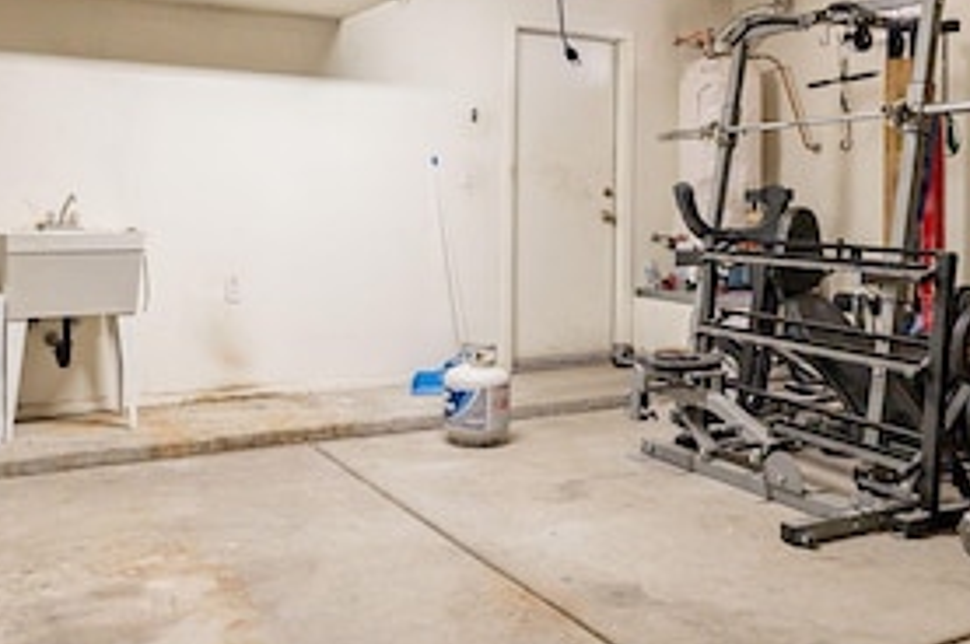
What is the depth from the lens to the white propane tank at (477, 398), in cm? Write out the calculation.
Edges: (477, 360), (477, 447)
Actual size parallel to the image plane ≈ 38.7 cm
Apparent size = 447 - 360 = 87 px
Focal length ≈ 950 px
Depth = focal length · actual size / apparent size = 950 · 38.7 / 87 = 422.6 cm
